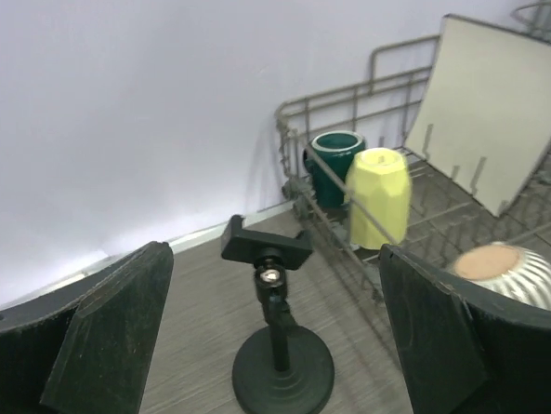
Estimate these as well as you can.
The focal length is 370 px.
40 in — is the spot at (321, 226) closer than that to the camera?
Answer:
Yep
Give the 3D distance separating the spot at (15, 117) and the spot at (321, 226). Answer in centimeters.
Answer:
roughly 41.5 cm
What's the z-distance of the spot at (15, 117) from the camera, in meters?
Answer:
About 0.410 m.
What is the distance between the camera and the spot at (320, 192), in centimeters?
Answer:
Depth: 51.3 cm.
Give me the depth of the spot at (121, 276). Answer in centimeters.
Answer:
About 10.5 cm from the camera.
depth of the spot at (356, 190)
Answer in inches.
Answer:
17.0 in from the camera.
